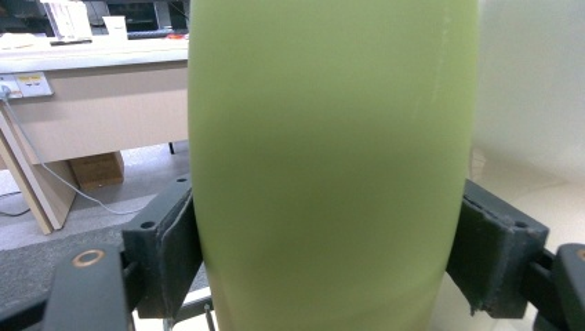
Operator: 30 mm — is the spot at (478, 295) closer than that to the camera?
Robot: nope
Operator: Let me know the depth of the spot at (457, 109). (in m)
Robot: 0.053 m or so.
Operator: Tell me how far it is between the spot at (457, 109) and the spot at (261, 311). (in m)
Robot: About 0.057 m, straight-line.
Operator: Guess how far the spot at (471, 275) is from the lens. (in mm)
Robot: Depth: 75 mm.
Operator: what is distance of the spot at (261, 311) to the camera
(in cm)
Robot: Close to 6.6 cm.
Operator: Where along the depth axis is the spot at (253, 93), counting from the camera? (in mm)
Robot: The spot at (253, 93) sits about 50 mm away.
